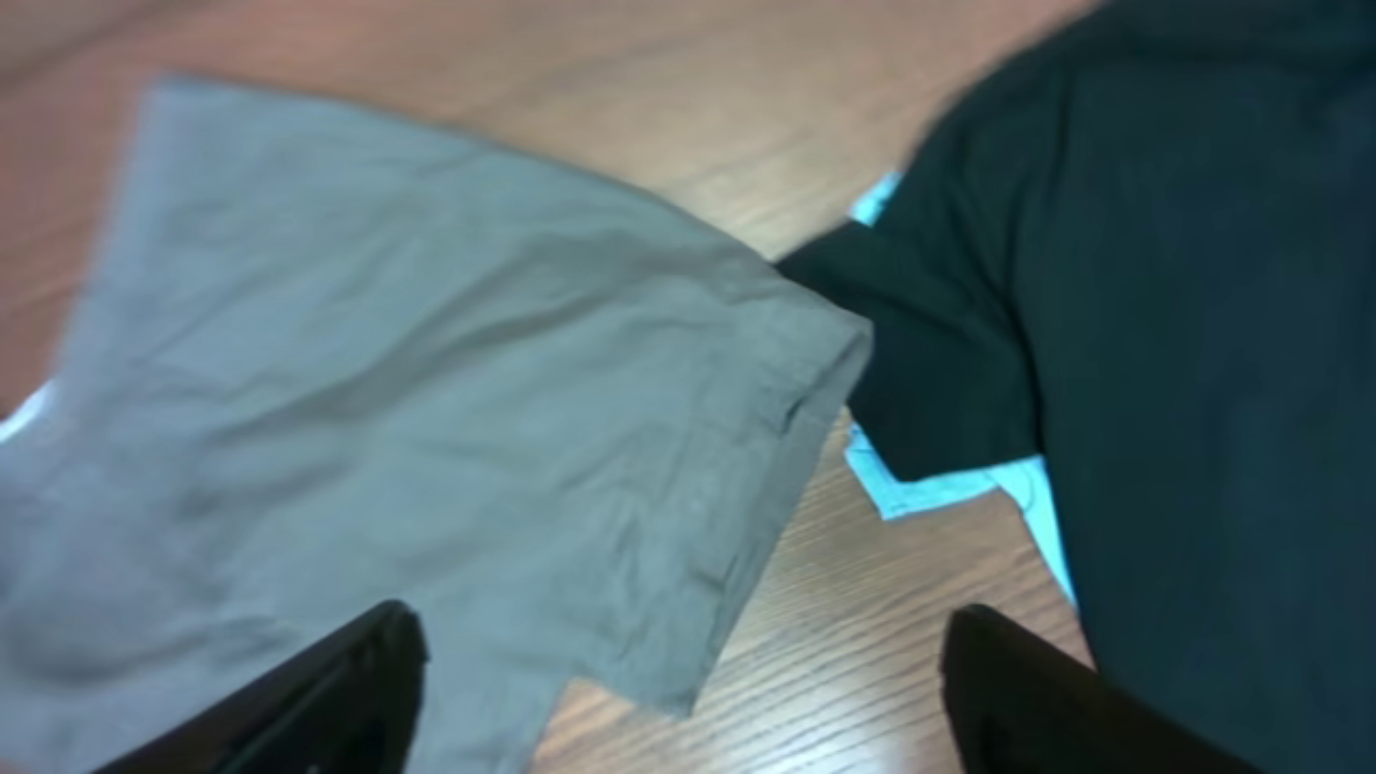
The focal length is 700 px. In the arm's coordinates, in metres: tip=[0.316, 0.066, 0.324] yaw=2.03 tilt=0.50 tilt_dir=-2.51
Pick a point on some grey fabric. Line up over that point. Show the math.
Grey fabric: pixel (446, 388)
Going straight down, the gripper lands at: (735, 476)
Gap right in the picture ≈ -0.187 m
Gap up in the picture ≈ 0.053 m
Picture right, in the arm's axes = (cos(yaw), sin(yaw)) = (cos(2.03), sin(2.03)) = (-0.443, 0.896)
Picture up, in the arm's axes = (-sin(yaw), cos(yaw)) = (-0.896, -0.443)
Move = gap right × picture right + gap up × picture up = -0.187 × (-0.443, 0.896) + 0.053 × (-0.896, -0.443) = (0.035, -0.191) m
New position = tip + move = (0.316, 0.066) + (0.035, -0.191) = (0.351, -0.125) m
Length of the move = √(0.035² + (-0.191)²) = 0.194 m
Lined up before moving (within 0.02 m)? 0.194 ≥ 0.02, so no
